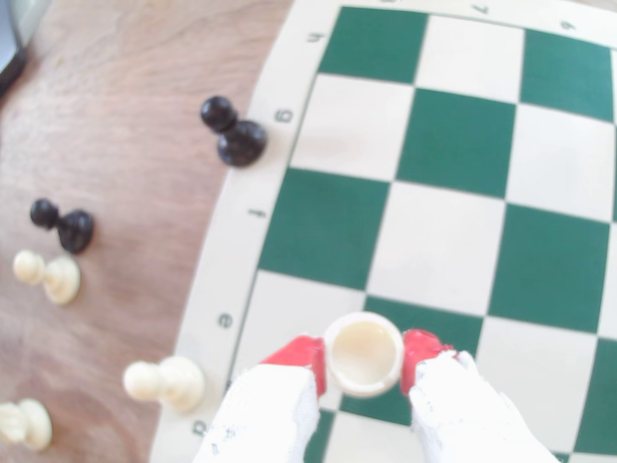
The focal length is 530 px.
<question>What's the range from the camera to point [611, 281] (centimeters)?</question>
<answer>14.1 cm</answer>
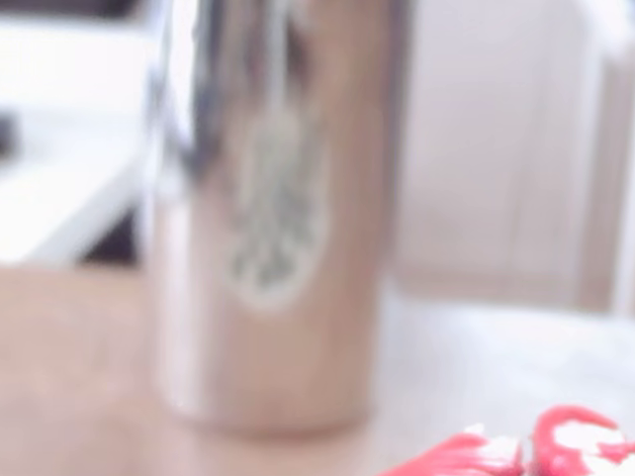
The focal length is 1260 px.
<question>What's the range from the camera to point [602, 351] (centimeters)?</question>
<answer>56.2 cm</answer>
